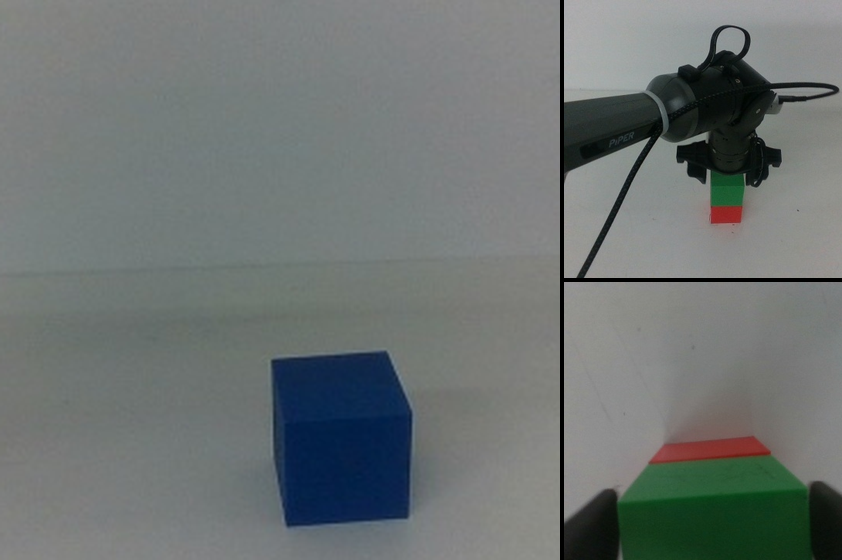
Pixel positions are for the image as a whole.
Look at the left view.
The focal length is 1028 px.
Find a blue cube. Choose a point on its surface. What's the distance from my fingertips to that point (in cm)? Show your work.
Where the fingertips would meet: at (283, 558), depth ≈ 11.9 cm
Blue cube: at (339, 438), depth ≈ 39.5 cm
Ahead = object depth - fingertip depth = 39.5 - 11.9 = 27.6 cm
Right of the fingertips ≈ 3.7 cm
Down from the fingertips ≈ 2.7 cm
Straight-line distance = √(ahead² + right² + down²) = √(27.6² + 3.7² + 2.7²) = 28.0 cm
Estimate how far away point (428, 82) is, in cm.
61.9
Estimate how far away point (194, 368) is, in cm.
54.3
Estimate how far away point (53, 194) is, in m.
0.65
